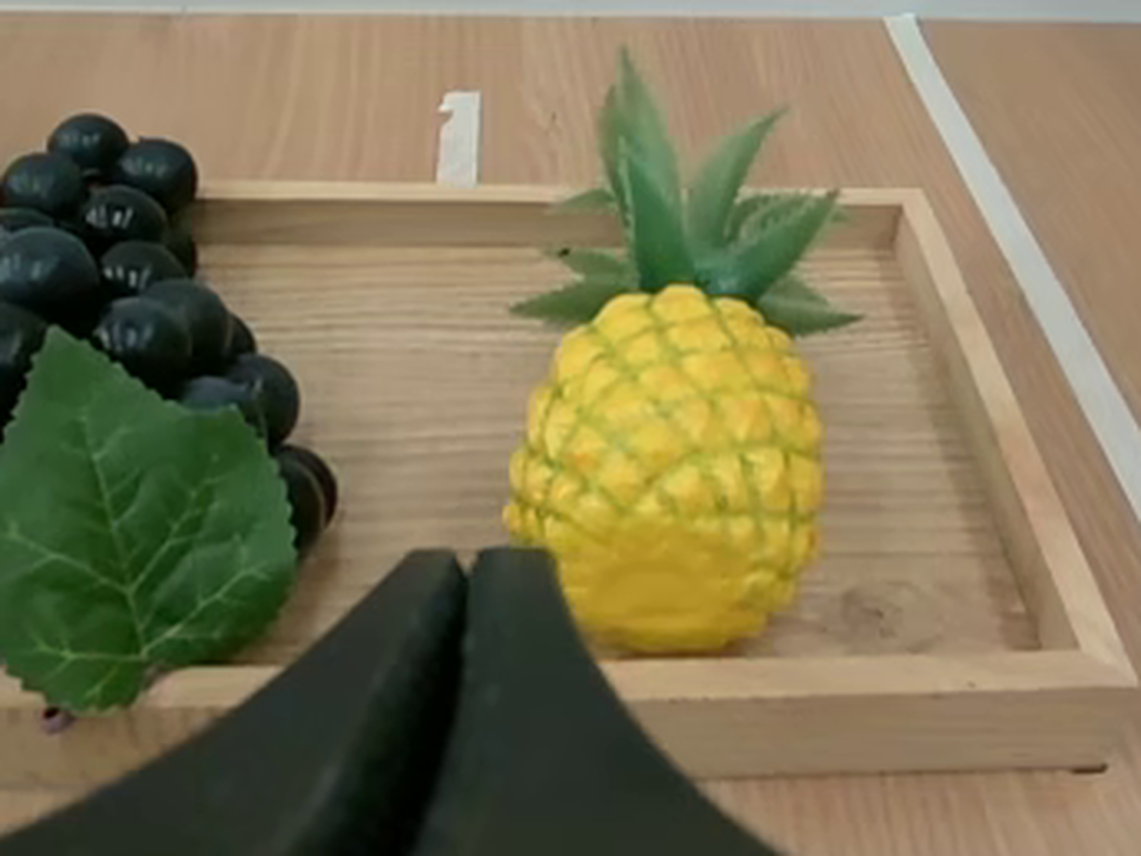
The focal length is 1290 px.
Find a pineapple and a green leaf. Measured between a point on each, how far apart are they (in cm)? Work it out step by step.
Pineapple: pixel (666, 457), depth ~ 21.8 cm
Green leaf: pixel (127, 520), depth ~ 21.5 cm
Difference across the image ~ 9.1 cm
Depth difference = 21.8 - 21.5 = 0.3 cm
Total distance = sqrt(difference across the image**2 + depth difference**2) = sqrt(9.1**2 + 0.3**2) = 9.1 cm
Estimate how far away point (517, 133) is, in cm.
41.5
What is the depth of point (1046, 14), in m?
0.497
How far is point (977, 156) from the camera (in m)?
0.415
